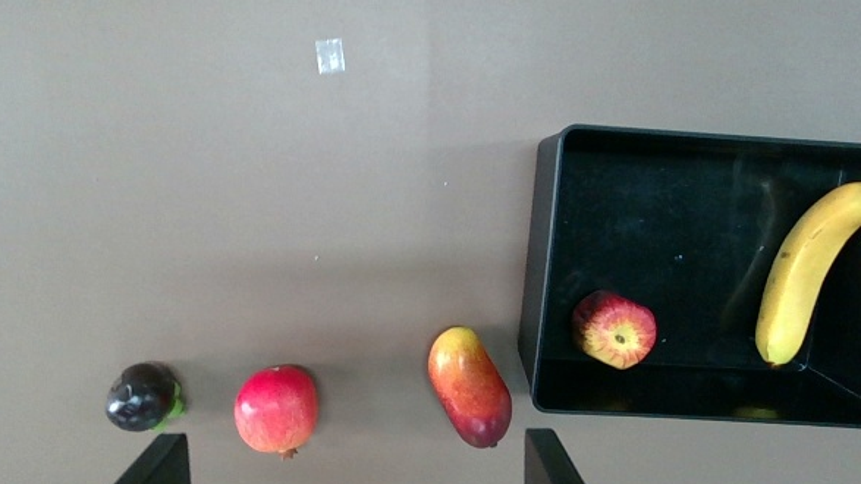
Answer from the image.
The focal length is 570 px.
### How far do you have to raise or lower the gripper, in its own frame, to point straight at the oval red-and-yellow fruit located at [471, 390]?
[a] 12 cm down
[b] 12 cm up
a

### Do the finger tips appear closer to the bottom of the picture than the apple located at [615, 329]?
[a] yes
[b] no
a

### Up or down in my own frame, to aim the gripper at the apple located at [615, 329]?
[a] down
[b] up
a

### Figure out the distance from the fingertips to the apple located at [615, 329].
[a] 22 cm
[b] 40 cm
b

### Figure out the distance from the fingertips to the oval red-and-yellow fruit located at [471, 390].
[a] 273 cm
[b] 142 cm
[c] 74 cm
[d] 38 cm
d

